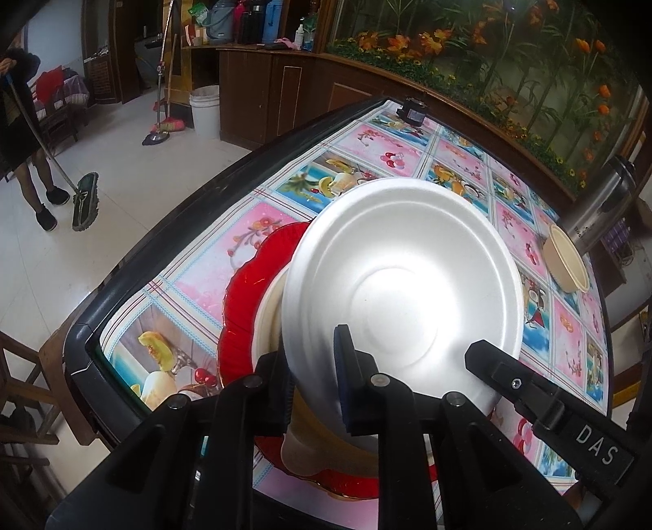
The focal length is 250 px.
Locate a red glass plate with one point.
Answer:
(253, 277)

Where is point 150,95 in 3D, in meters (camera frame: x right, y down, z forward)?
(-2.097, -2.218, 2.160)

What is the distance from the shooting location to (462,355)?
0.128m

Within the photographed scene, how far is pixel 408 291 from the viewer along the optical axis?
0.146 metres

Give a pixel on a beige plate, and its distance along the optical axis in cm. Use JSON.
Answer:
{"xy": [269, 318], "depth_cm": 12.5}

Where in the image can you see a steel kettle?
(599, 204)

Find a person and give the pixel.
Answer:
[20, 122]

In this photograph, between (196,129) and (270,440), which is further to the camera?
(196,129)

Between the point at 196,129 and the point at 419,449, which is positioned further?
the point at 196,129

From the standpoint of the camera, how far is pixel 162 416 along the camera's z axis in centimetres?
5.7

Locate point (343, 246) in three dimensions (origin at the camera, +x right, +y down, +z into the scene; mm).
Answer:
(15, -10, 121)

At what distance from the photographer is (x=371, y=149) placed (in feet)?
1.194

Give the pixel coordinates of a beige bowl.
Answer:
(567, 261)

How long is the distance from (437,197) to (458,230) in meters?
0.025

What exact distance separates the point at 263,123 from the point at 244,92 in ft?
0.801

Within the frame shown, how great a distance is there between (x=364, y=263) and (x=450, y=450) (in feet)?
0.341

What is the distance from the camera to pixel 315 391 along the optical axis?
3.52 inches

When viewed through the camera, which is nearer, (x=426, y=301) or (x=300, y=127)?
(x=426, y=301)

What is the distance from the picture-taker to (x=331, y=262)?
0.117 metres

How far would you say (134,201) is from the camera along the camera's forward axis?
1173 millimetres

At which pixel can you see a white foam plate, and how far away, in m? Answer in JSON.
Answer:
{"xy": [404, 285], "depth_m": 0.146}

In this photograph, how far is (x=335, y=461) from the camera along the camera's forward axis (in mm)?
87

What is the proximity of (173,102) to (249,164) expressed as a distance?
6.782 ft
